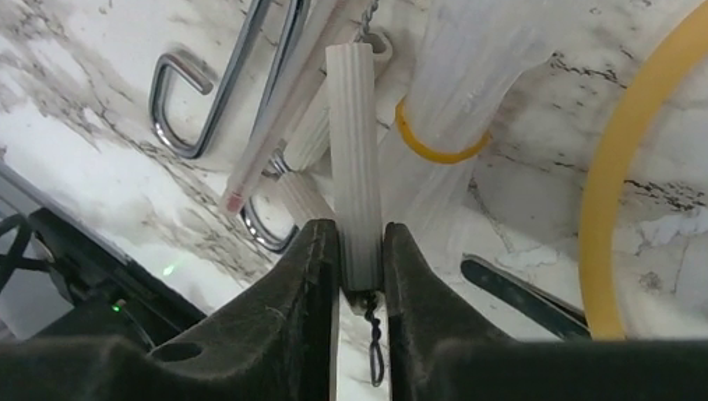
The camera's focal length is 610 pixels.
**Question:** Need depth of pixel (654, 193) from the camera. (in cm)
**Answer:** About 12.4 cm from the camera.

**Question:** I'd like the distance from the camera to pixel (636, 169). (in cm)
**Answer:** About 12.4 cm from the camera.

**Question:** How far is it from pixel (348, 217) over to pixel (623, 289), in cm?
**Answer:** Around 6.8 cm.

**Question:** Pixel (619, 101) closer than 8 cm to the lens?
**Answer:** No

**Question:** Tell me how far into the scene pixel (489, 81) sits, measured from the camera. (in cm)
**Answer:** I'd say 12.0 cm.

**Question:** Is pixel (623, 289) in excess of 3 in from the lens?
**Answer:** Yes

